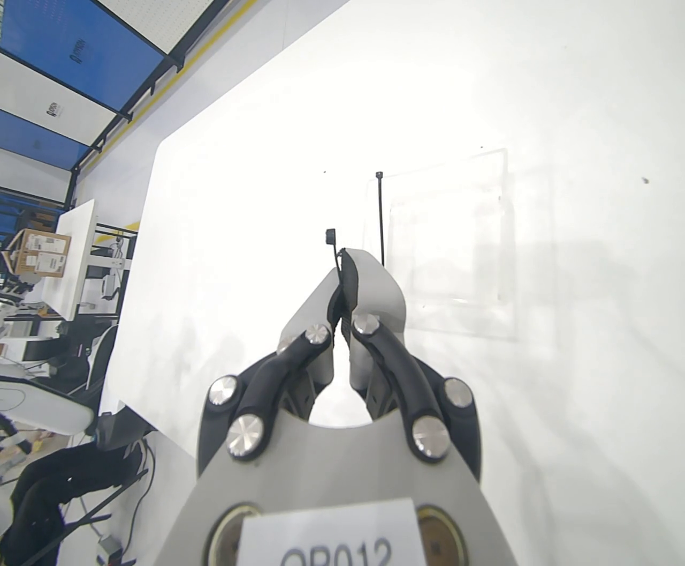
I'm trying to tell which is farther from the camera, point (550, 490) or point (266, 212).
point (266, 212)
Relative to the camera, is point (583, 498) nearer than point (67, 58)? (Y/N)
Y
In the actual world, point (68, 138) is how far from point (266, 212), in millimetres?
4865 millimeters
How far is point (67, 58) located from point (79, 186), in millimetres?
2142 millimeters
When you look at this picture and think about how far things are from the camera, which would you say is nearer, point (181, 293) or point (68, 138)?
point (181, 293)
